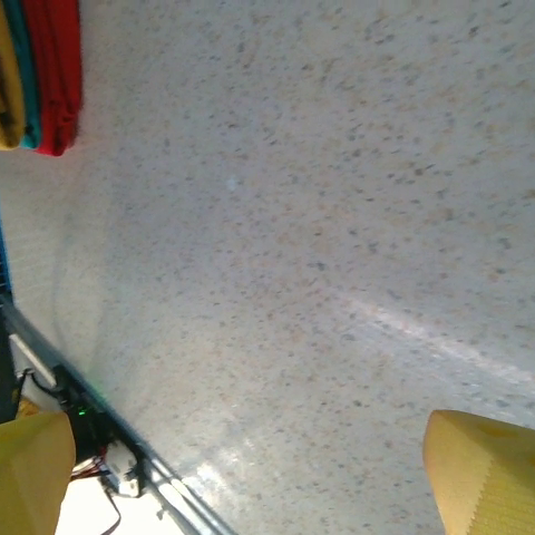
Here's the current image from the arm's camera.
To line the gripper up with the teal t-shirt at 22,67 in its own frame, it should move 0.158 m left and 0.067 m up.
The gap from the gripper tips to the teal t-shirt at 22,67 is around 0.321 m.
